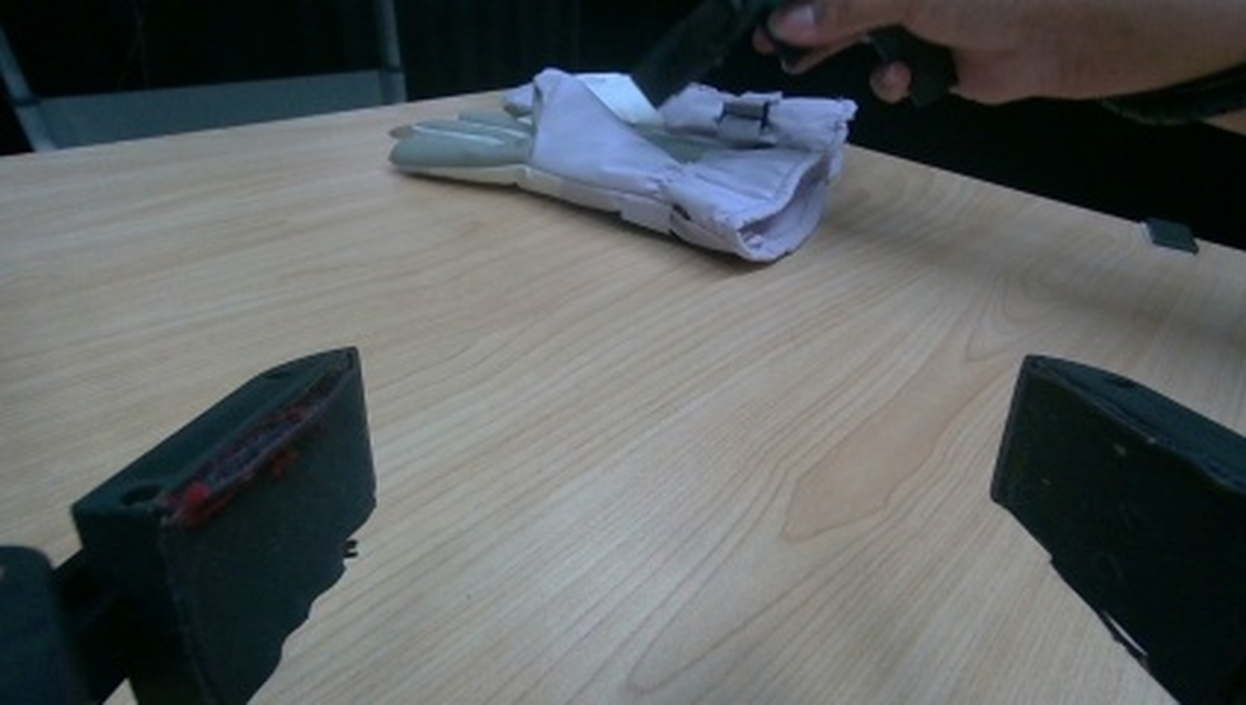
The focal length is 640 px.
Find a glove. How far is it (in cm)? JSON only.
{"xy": [703, 189], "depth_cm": 29.8}
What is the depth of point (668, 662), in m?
0.138
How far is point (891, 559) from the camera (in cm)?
16.5
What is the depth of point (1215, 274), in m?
0.324
